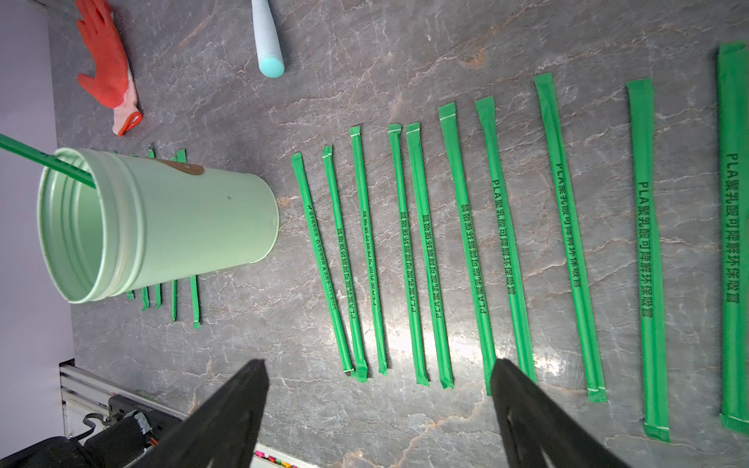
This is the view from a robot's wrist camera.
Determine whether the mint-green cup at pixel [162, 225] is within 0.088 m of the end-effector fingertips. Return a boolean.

false

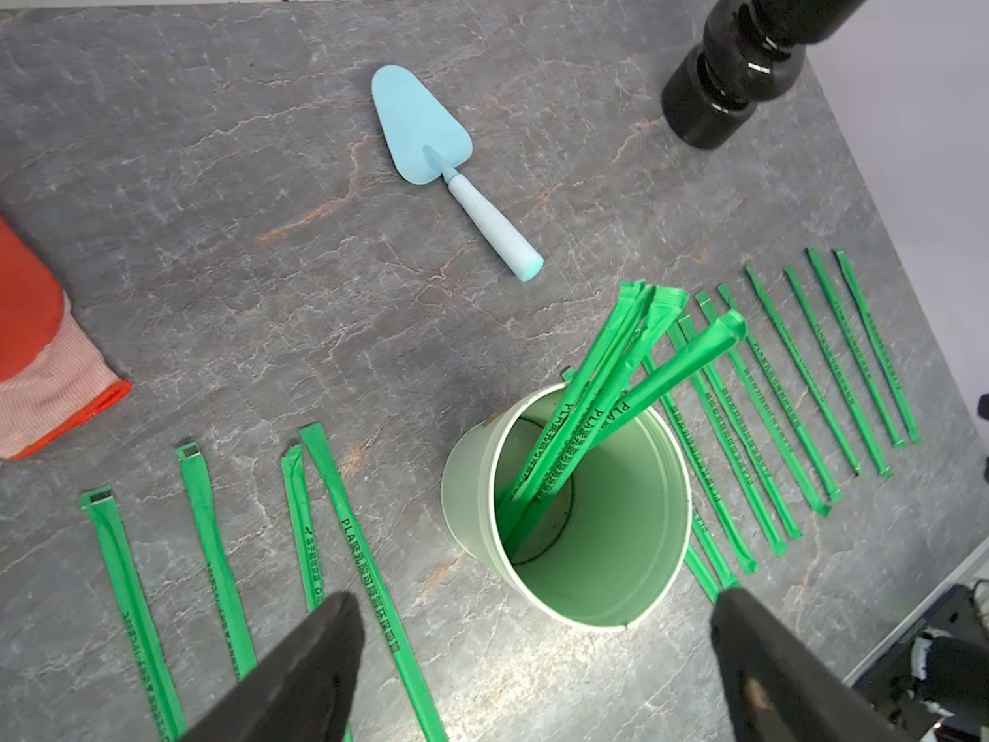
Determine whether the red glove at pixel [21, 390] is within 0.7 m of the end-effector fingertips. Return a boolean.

true

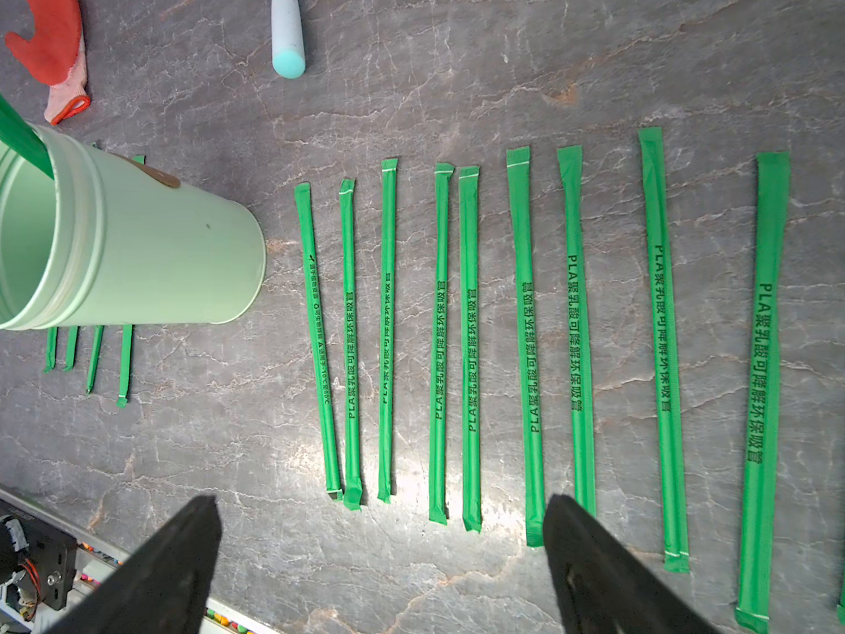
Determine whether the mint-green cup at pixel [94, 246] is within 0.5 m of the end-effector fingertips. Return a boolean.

true

